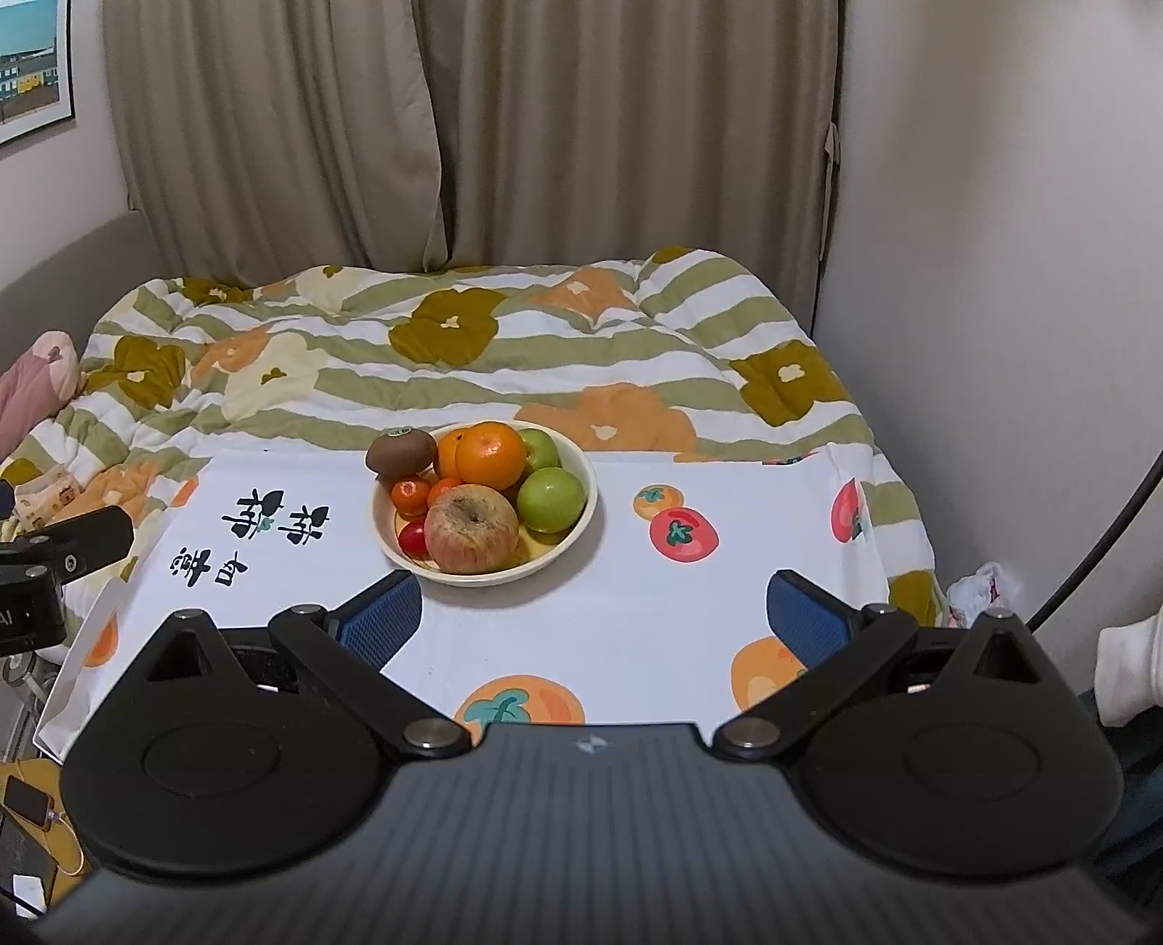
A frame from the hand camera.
Looking at the picture, would you say the white cloth @ [655, 604] is left or right of the red cherry tomato @ [413, 539]?
=> Right.
Seen from the wrist camera, is moving the white cloth @ [655, 604] toward the brown kiwi a move to the right or to the left?
=> Left.
Is the blotchy red apple too wide for fingers limited to a 2 in opening?
=> Yep.
